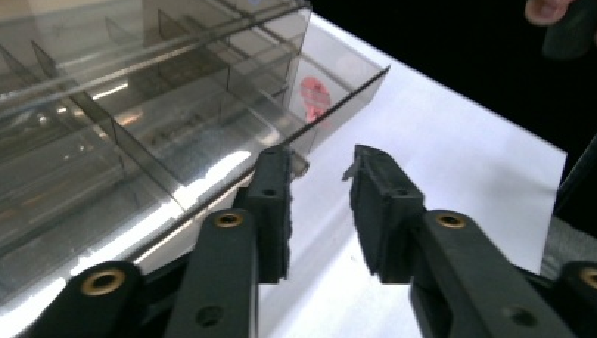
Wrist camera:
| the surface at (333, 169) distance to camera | 27 cm |
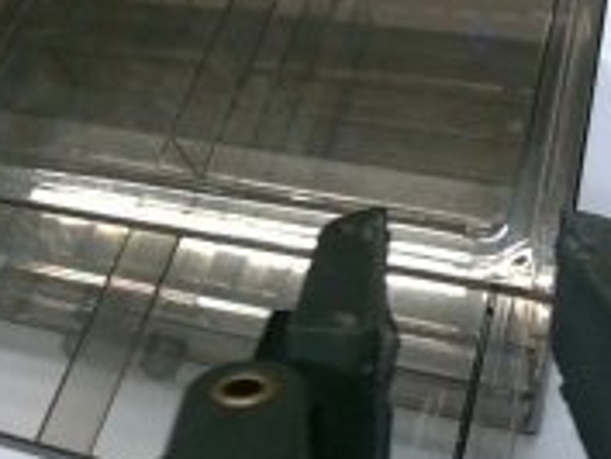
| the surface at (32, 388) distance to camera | 25 cm |
